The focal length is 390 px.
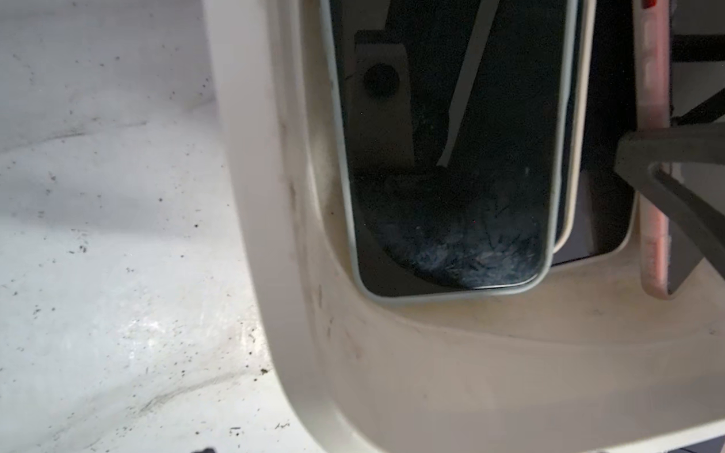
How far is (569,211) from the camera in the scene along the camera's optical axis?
0.469 ft

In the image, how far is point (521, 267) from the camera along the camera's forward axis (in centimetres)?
14.0

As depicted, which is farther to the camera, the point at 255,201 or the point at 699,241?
the point at 699,241

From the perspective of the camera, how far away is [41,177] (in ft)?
0.433

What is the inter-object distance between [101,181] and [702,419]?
223 mm

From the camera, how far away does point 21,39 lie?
12.3cm

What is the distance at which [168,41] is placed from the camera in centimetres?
13.0

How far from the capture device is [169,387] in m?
0.159

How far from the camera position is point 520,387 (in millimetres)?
132

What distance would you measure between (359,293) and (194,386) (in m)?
0.077

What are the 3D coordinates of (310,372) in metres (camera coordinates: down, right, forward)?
(0.028, -0.010, 0.079)

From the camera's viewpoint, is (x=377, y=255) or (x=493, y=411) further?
(x=377, y=255)

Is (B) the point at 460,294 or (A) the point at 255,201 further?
(B) the point at 460,294

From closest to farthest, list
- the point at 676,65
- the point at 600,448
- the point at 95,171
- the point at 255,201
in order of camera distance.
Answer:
the point at 255,201
the point at 600,448
the point at 95,171
the point at 676,65

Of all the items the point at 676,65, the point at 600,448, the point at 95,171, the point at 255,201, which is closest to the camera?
the point at 255,201

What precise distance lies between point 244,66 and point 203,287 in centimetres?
10.9

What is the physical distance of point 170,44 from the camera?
13.1 centimetres

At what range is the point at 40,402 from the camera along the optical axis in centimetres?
14.9

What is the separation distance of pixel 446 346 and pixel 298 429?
0.083 m

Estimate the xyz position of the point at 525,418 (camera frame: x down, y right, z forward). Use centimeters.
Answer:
(6.0, 5.4, 12.0)

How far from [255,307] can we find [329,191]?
54mm

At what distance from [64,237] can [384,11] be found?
122 millimetres

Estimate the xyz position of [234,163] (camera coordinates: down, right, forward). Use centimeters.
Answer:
(-0.9, -2.0, 6.5)
